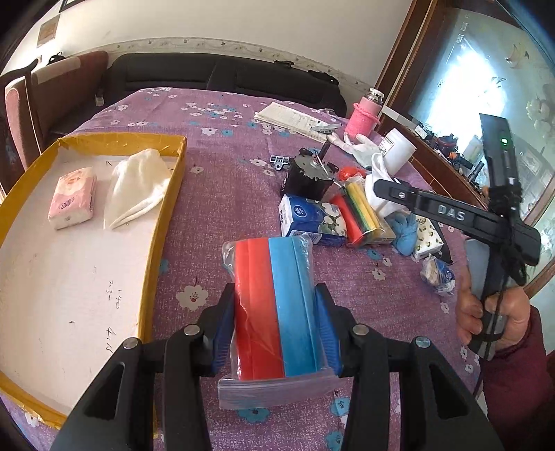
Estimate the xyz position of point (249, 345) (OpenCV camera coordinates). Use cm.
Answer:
(-1.3, 5.4, 9.3)

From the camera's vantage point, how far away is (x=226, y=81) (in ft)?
3.730

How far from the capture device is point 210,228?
211mm

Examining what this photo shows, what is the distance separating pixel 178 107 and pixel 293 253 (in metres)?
0.503

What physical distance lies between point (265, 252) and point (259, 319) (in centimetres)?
3.9

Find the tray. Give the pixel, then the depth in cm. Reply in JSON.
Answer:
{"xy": [166, 222], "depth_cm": 17.3}

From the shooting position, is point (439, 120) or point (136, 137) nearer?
point (136, 137)

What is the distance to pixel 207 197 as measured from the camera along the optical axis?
0.240 meters

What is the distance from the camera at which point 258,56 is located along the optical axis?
47.85 inches

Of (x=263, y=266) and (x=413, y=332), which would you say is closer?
(x=263, y=266)

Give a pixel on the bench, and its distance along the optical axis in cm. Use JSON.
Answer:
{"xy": [215, 180], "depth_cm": 26.2}

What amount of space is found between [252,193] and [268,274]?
0.575 feet

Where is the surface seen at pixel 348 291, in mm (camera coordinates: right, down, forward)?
(75, 60, 208)

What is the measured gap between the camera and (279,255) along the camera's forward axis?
12.2cm

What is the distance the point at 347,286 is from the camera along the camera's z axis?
21.2 cm

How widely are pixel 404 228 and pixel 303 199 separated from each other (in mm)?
156

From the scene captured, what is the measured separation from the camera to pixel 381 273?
0.793 feet

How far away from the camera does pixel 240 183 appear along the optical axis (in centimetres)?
27.8

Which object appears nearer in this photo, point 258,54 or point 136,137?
point 136,137

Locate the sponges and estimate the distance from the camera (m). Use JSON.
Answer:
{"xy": [274, 304], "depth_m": 0.105}
